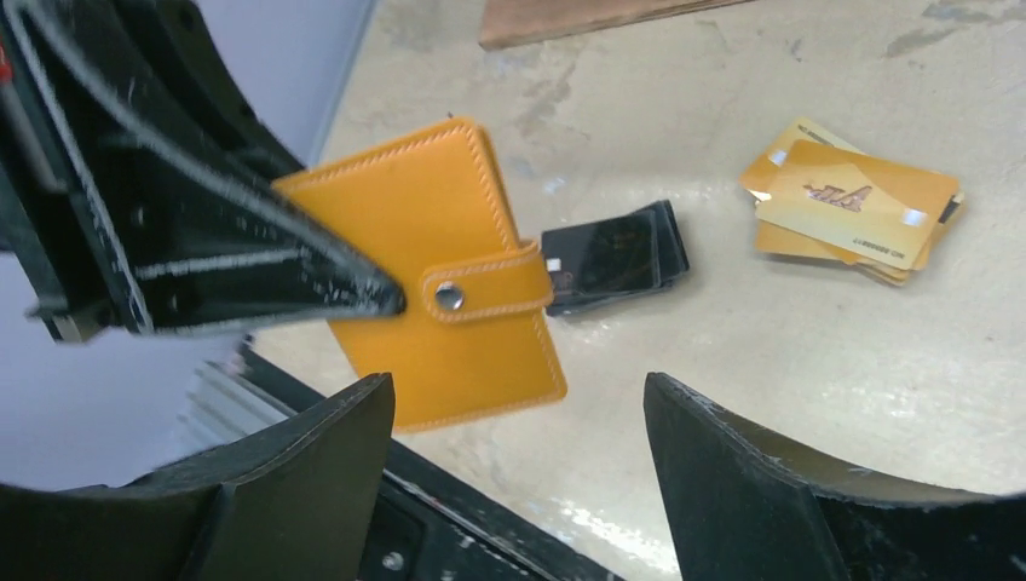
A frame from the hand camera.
Of the two, the card holder at (x=408, y=199) and the thin credit card at (x=857, y=200), the one nearest the camera is the card holder.
The physical width of the thin credit card at (x=857, y=200) comes out to two inches.
